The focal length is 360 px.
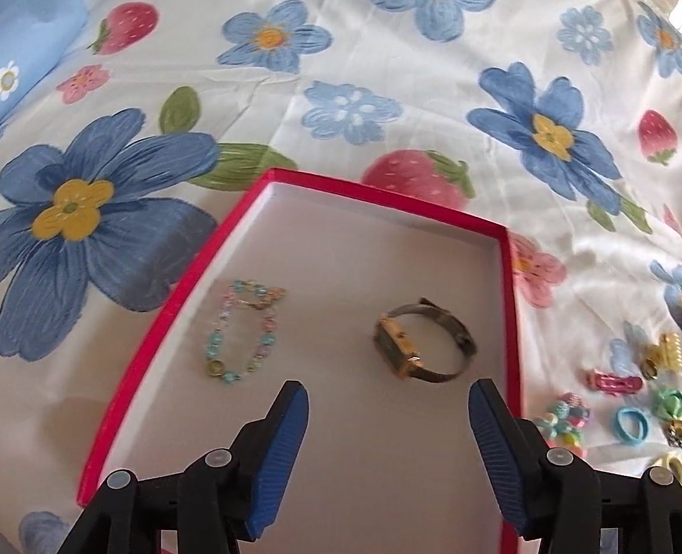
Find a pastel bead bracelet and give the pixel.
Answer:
(243, 337)

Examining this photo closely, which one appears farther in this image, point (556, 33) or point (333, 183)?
point (556, 33)

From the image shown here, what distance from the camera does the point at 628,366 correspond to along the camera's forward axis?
0.242 m

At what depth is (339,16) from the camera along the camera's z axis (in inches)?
15.57

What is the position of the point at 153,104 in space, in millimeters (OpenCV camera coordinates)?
(-218, -195, 339)

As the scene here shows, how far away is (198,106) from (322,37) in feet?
0.617

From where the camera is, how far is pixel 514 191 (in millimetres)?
354

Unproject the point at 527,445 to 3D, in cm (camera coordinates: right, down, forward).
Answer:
(4.3, 4.0, 7.1)

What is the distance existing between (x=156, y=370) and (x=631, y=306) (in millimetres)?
418

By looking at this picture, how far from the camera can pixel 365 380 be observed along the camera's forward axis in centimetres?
20.9

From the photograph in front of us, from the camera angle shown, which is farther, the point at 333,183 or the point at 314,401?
the point at 333,183

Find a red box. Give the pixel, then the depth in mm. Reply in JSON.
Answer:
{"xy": [507, 306], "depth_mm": 234}

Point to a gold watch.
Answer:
(422, 343)

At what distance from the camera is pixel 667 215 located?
0.459 metres

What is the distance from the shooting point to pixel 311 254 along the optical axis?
273 millimetres

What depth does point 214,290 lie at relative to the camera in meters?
0.240

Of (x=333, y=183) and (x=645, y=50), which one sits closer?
(x=333, y=183)

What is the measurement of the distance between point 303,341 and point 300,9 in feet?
1.417

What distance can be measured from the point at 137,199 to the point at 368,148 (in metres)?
0.236

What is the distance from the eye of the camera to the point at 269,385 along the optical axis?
0.661 ft
